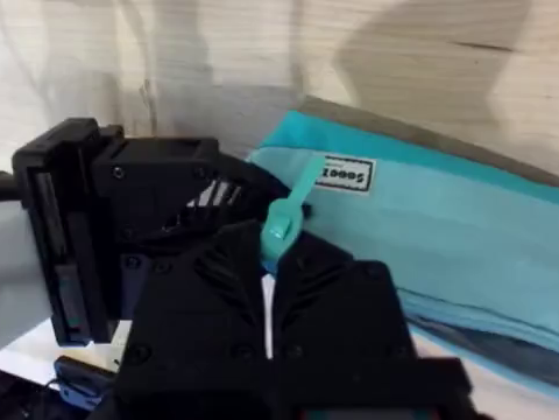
Query: Please compute the straight-line distance between the small white label @ <339, 175> and the small light-blue fabric pencil pouch @ <471, 252>. I need it in cm. Just the number.
Result: 7.5
Query: What's the 3D distance pixel <485, 260> to pixel <417, 306> (cm)? Just the number.
Result: 4.1
Query: Tell me the distance from the viewpoint to the small light-blue fabric pencil pouch @ <471, 252>. I need it in cm. Just the number.
Result: 21.5
Query: Check which of the small white label @ <339, 175> and pixel <420, 394> is farther from the camera.
Result: small white label @ <339, 175>
Query: From the camera, how far is pixel <174, 313> (cm)? Just the number.
Result: 14.4
Query: What distance is pixel <417, 306> from the camera at (cm)? Just the number.
Result: 21.3
